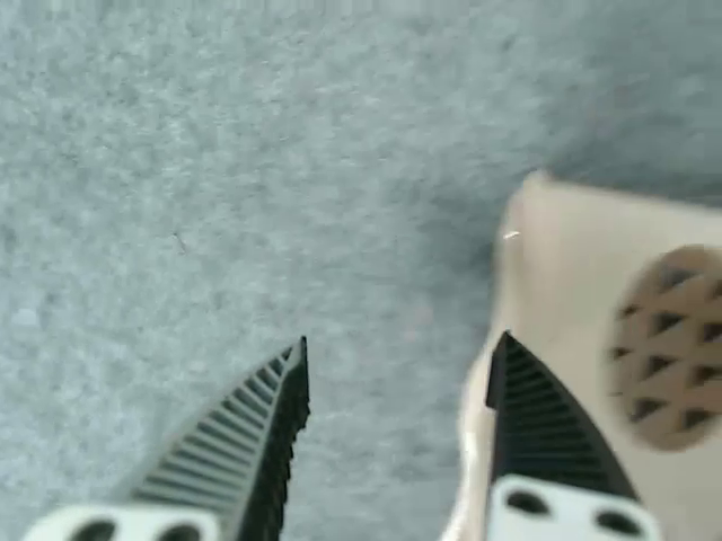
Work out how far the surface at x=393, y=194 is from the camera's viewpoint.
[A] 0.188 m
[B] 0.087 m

A

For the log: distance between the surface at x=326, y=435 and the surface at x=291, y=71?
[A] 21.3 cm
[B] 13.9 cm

B

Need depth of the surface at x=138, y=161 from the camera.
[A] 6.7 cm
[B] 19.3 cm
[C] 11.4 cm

B

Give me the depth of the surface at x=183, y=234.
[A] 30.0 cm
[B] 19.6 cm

B

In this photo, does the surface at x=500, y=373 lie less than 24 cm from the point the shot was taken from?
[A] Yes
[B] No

A

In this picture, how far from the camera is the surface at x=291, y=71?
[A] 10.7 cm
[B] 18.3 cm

B

